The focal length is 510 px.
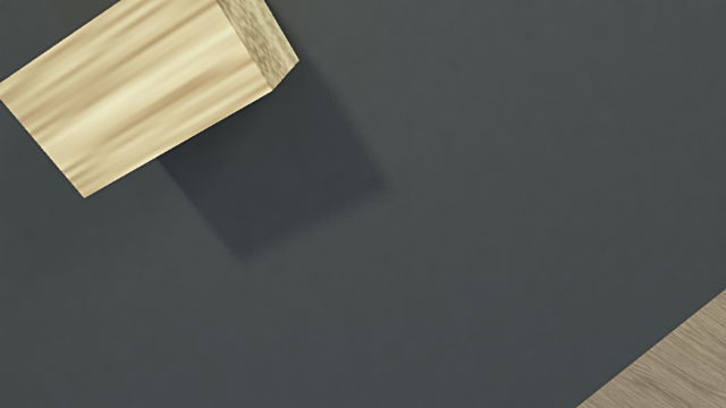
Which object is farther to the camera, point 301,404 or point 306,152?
point 301,404

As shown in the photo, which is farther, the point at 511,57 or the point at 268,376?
the point at 268,376

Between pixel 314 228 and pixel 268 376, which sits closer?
pixel 314 228

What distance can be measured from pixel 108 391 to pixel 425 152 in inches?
10.20

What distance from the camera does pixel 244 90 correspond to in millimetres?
183

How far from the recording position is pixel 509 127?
0.246 m

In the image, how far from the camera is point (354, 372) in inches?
12.49

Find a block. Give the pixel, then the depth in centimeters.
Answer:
[145,82], 18.4 centimeters

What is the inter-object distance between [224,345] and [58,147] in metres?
0.162

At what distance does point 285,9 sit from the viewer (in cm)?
22.8

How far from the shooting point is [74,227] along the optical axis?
11.09 inches

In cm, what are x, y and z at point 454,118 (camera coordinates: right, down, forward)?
(4.4, -4.1, 24.5)

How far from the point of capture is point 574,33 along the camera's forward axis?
22.6 cm

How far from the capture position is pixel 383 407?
12.95 inches

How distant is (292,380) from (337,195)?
132mm

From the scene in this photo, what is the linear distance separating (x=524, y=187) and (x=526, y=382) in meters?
0.131

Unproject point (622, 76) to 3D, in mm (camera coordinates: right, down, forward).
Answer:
(117, -58, 233)

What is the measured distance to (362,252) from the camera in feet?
0.918
